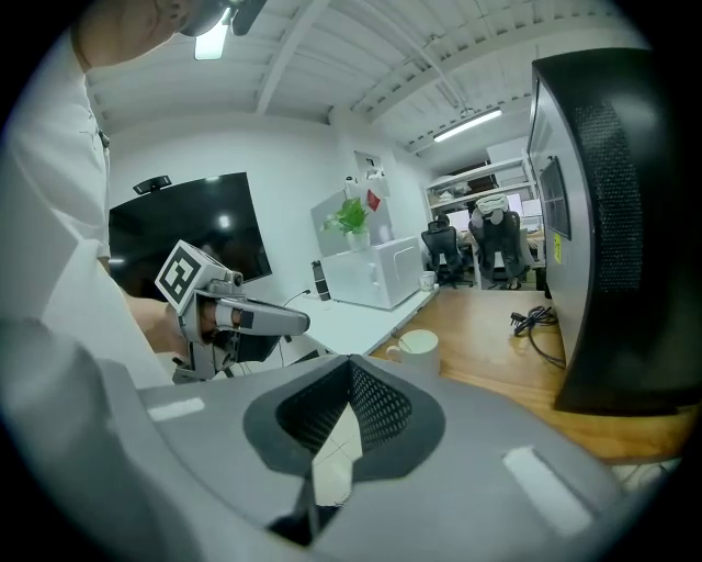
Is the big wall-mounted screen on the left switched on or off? The screen looks switched off, as it is dark.
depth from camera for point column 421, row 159 299.3 cm
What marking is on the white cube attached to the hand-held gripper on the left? A black and white square marker pattern
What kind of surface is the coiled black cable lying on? A brown wooden tabletop
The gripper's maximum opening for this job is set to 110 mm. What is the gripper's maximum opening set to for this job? 110 mm
